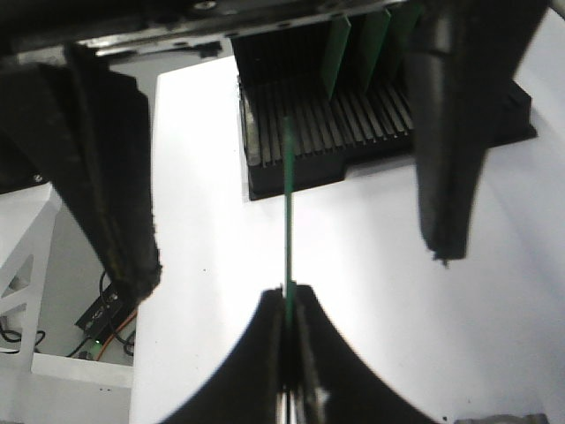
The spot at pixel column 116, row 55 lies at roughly 11 cm from the camera.
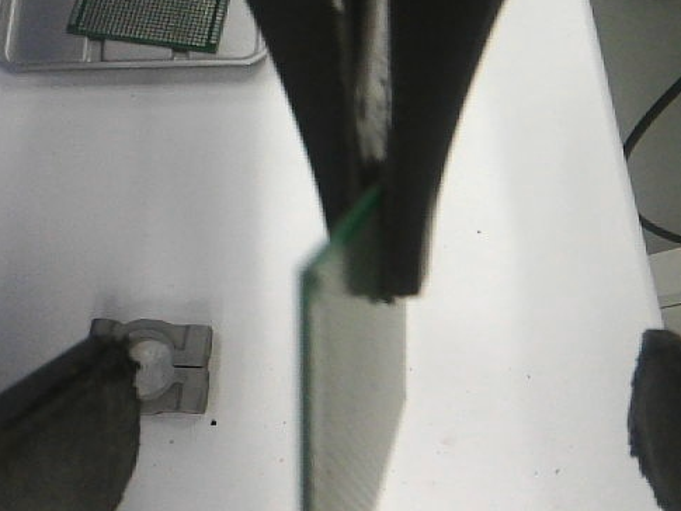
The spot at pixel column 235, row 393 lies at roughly 33 cm from the camera.
